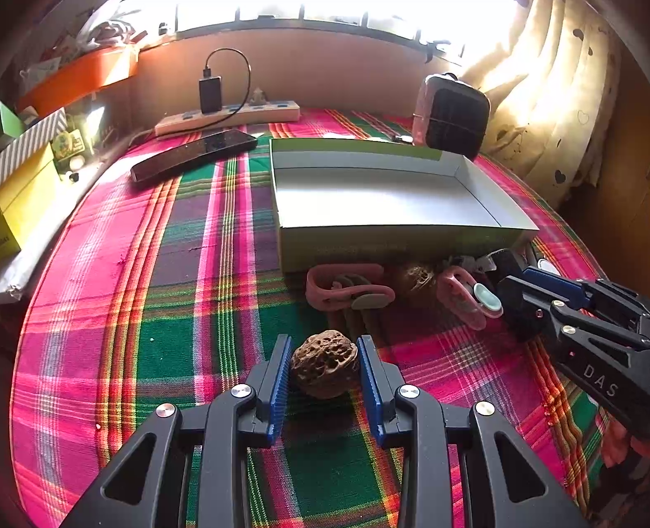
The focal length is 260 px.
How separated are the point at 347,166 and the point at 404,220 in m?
0.10

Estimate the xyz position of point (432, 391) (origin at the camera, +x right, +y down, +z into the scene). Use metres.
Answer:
(0.057, 0.066, 0.114)

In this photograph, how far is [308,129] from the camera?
0.35 m

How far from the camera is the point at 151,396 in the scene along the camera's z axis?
9.4cm

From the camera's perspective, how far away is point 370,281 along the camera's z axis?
0.471 ft

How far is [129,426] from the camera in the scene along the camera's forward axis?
80mm

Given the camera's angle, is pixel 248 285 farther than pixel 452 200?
No

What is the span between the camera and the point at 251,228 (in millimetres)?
183

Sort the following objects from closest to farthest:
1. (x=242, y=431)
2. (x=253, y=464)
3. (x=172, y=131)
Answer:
(x=242, y=431)
(x=253, y=464)
(x=172, y=131)

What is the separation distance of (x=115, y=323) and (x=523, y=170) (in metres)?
0.94

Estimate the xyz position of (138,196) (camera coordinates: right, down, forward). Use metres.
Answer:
(-0.193, -0.073, 0.206)

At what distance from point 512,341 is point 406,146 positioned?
222 millimetres

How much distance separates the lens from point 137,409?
8.7 centimetres

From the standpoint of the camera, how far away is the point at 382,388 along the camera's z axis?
77mm

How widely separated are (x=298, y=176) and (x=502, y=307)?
20.9 cm

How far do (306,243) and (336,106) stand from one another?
0.51 meters

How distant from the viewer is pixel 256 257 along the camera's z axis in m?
0.17

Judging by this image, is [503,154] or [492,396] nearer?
[492,396]

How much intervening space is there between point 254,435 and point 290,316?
0.264 ft

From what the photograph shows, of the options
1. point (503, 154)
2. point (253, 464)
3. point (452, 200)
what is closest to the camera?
point (253, 464)

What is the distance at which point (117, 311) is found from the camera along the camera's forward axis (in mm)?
122

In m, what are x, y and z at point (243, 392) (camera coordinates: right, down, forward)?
(-0.027, 0.042, 0.073)
